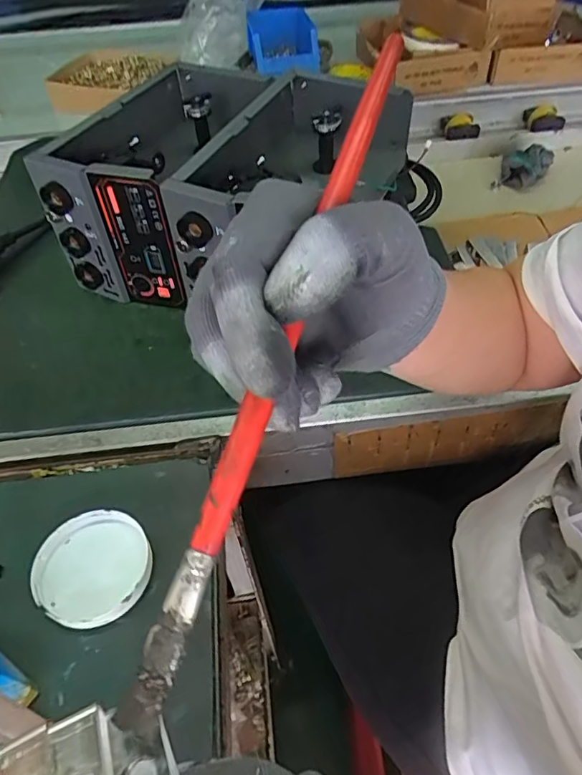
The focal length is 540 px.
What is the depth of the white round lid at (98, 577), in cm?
41.3
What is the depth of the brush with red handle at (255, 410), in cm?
18.9
